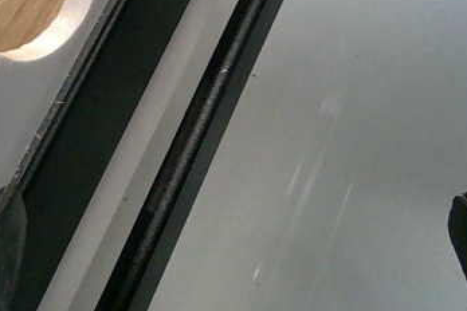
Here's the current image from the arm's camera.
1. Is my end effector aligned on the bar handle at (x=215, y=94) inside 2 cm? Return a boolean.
True
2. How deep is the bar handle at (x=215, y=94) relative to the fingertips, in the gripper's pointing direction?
31 mm along the approach axis.
